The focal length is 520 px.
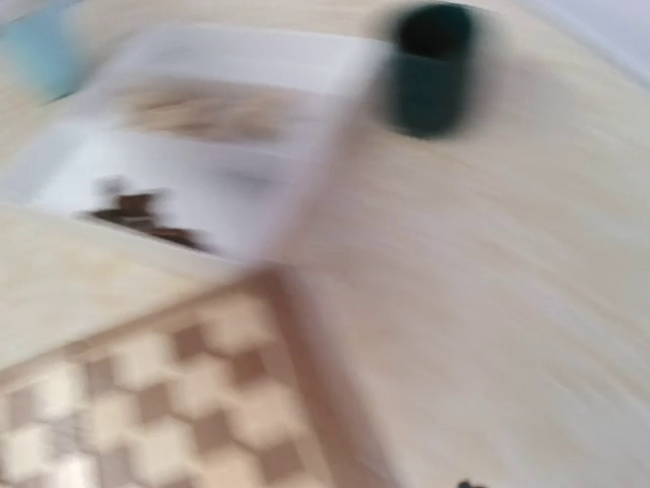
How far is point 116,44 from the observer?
1.992 ft

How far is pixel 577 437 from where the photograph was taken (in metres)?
0.27

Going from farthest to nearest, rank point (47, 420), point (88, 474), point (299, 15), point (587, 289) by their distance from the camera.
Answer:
point (299, 15)
point (587, 289)
point (47, 420)
point (88, 474)

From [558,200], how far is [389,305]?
15.6 centimetres

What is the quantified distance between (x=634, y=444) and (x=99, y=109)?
0.55 m

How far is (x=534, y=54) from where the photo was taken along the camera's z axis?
0.48m

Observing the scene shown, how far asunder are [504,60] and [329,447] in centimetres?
40.2

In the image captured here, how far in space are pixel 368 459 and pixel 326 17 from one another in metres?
0.48

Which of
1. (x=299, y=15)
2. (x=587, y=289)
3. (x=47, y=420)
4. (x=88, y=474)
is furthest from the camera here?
(x=299, y=15)

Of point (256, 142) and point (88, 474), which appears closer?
point (88, 474)

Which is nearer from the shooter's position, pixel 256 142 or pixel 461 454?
pixel 461 454

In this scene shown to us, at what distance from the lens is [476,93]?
0.45m

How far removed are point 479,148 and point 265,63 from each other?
243 mm

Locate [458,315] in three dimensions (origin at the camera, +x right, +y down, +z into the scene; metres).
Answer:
(0.089, 0.046, 0.325)

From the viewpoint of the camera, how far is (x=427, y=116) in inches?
15.89

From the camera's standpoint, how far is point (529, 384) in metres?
0.29

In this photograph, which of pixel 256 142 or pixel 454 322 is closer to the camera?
pixel 454 322

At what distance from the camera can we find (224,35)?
516mm

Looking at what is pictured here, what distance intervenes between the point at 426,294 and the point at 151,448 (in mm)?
195

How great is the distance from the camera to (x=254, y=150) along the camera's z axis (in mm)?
439

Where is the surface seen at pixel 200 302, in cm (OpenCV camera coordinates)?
(-7.7, 3.7, 32.7)

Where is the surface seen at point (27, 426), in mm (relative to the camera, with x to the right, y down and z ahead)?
(-182, 113, 287)

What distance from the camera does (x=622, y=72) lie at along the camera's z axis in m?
0.45
